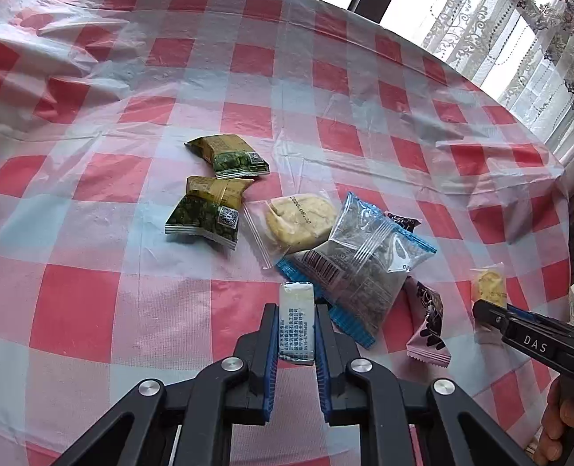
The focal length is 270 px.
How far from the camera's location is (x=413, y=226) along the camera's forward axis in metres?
0.224

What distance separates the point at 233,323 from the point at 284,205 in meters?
0.089

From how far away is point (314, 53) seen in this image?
33.8 centimetres

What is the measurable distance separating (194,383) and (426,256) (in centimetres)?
16.6

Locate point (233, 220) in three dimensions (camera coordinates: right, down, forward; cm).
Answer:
(-3.3, -0.8, 16.6)

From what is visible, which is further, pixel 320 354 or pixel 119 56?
pixel 119 56

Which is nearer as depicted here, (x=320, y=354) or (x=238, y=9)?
(x=320, y=354)

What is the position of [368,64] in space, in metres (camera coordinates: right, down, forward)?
(0.129, -0.273, 0.366)

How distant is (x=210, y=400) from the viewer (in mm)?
58

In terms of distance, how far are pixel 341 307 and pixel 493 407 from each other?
0.181m

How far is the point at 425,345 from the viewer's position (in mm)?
150

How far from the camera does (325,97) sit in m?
0.332

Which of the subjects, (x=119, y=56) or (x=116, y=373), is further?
(x=119, y=56)

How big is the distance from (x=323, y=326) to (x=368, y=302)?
2.71 inches

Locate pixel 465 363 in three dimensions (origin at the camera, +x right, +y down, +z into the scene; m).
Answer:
(0.148, 0.108, 0.173)

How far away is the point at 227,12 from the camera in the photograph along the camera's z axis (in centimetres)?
29.5

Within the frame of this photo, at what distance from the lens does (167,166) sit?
20.7cm

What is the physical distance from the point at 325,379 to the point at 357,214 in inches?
5.38

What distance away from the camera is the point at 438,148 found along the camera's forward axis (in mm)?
363

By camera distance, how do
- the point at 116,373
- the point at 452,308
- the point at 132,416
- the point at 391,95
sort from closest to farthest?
1. the point at 132,416
2. the point at 116,373
3. the point at 452,308
4. the point at 391,95

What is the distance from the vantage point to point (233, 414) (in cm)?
6.1

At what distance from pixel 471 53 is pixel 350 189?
0.630m

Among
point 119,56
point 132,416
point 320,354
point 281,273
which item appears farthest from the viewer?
point 119,56
